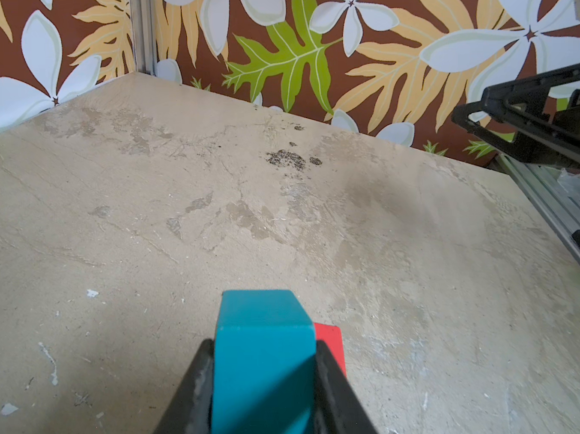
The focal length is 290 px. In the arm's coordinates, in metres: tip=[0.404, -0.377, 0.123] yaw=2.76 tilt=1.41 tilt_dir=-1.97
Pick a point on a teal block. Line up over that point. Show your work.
Teal block: at (263, 368)
Going straight down, the gripper lands: below the image
Gap right in the image ≈ -0.002 m
Gap up in the image ≈ -0.011 m (measured parallel to the ground, though from here the point appears above the landing spot)
Image right, in the arm's axes = (cos(yaw), sin(yaw)) = (cos(2.76), sin(2.76)) = (-0.928, 0.372)
Image up, in the arm's axes = (-sin(yaw), cos(yaw)) = (-0.372, -0.928)
Move = gap right · image right + gap up · image up = -0.002 · (-0.928, 0.372) + (-0.011) · (-0.372, -0.928) = (0.006, 0.009) m
Goal = tip + move = (0.404, -0.377) + (0.006, 0.009) = (0.410, -0.368) m
Length of the move = √(0.006² + 0.009²) = 0.011 m
Lined up before the move (within 0.02 m)? 0.011 < 0.02, so yes
